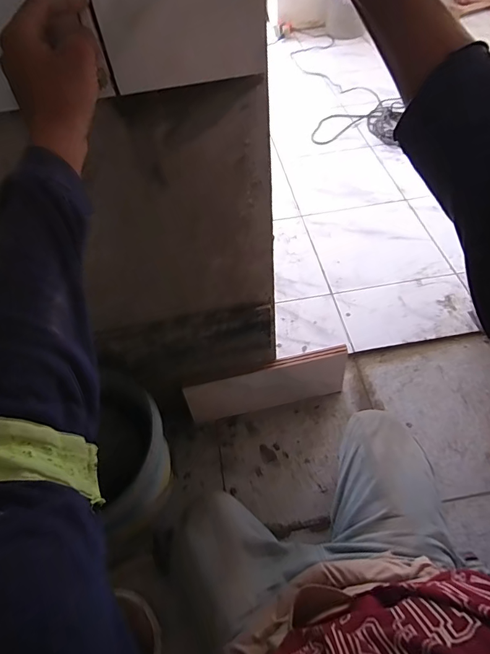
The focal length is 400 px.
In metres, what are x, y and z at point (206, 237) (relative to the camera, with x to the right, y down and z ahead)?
(-0.061, -0.142, 0.630)

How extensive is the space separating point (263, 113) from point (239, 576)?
2.217 ft

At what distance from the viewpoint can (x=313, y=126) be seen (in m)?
1.838

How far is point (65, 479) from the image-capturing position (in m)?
0.269

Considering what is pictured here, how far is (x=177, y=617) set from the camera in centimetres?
76.2

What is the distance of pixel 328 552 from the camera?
63.4cm

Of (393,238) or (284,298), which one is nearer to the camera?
(284,298)

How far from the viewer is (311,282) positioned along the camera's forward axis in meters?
1.263

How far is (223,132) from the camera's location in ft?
1.642

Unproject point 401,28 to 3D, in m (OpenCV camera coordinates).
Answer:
(0.120, -0.230, 0.305)

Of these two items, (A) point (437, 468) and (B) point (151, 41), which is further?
(A) point (437, 468)

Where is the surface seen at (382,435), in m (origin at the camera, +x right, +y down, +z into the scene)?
(0.256, 0.201, 0.736)

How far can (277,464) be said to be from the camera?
37.44 inches

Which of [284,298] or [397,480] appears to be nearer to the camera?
[397,480]

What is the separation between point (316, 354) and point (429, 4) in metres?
0.726

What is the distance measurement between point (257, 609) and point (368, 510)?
8.90 inches

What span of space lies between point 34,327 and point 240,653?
0.492 meters

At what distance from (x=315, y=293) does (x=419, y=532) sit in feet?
2.472

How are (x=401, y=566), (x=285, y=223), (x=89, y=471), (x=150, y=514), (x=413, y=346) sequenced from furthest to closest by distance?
1. (x=285, y=223)
2. (x=413, y=346)
3. (x=150, y=514)
4. (x=401, y=566)
5. (x=89, y=471)

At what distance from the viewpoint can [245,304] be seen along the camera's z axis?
744mm

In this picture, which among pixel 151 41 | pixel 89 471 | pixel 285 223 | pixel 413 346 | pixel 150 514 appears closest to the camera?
pixel 89 471

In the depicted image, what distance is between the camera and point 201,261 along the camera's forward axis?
0.664 m

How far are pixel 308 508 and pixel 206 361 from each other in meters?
0.401
